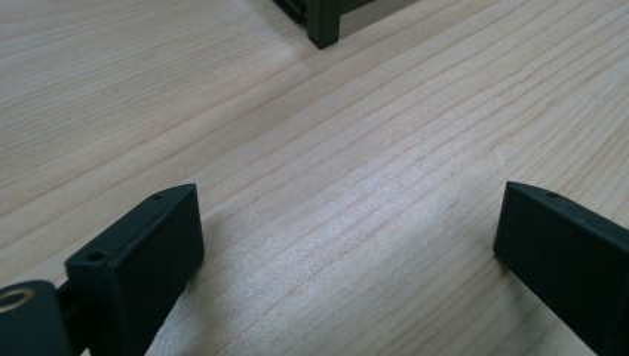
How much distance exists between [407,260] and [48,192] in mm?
157

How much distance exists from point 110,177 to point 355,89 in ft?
0.407

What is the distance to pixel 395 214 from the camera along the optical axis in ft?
0.448

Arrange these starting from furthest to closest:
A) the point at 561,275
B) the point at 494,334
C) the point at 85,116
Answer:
1. the point at 85,116
2. the point at 494,334
3. the point at 561,275

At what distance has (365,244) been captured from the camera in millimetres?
131

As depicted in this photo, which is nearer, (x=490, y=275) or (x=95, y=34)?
(x=490, y=275)

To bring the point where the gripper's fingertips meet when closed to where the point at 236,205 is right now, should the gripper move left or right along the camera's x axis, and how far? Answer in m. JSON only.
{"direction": "left", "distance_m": 0.043}

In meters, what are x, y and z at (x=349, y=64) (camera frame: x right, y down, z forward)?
(0.019, -0.062, 0.175)

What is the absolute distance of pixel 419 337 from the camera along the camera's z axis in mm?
115

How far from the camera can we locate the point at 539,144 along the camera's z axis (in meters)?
0.153

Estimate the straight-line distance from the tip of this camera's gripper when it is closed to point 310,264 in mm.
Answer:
32

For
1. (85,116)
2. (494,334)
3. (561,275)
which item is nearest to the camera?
(561,275)

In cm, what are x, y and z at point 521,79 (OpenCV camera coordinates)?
(11.0, -5.3, 17.1)

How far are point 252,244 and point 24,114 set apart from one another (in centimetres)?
13.7

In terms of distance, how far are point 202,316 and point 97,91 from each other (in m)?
0.130

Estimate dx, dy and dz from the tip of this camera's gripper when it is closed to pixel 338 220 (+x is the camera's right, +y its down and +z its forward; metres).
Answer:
(0.001, 0.010, 0.022)

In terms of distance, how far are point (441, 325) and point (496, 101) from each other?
4.50 inches

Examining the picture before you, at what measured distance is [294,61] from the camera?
17.6cm

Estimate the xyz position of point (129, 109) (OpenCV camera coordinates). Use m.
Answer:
(-0.093, -0.035, 0.161)

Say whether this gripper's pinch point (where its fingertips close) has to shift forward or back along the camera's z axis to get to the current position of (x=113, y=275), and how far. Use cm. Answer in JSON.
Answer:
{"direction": "back", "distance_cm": 5.6}

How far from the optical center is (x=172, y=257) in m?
0.076

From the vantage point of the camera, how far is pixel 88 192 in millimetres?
141

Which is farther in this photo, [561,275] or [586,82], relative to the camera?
[586,82]

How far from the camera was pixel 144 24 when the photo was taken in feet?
0.622

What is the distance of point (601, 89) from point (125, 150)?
24.3cm

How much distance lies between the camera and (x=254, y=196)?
140 millimetres
